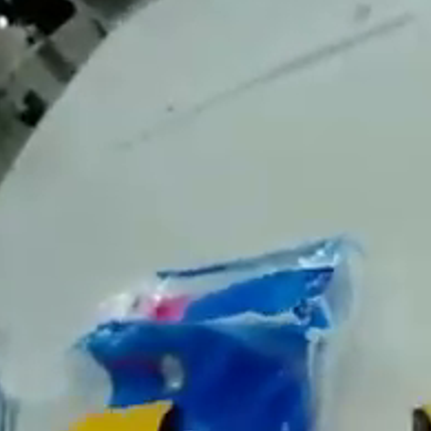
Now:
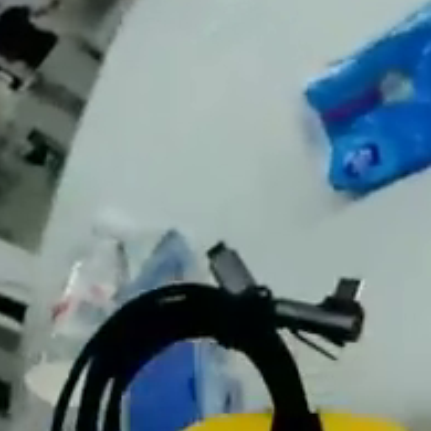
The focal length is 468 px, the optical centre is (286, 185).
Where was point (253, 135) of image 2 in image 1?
[92, 298]
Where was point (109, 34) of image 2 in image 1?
[123, 22]
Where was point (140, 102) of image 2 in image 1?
[62, 161]
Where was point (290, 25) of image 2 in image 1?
[177, 170]
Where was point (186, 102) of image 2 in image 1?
[80, 199]
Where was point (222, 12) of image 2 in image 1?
[154, 95]
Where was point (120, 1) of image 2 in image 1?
out of view
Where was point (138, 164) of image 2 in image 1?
[29, 241]
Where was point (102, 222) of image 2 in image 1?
out of view
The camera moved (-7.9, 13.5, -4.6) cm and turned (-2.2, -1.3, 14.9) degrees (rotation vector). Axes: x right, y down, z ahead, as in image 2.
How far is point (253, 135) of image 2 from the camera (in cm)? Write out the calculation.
In image 1: (92, 298)
Lens distortion: too large to triangulate
Depth ≈ 34.8 cm
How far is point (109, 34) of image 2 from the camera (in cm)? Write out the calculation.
In image 1: (123, 22)
Lens distortion: too large to triangulate
Depth ≈ 282.0 cm
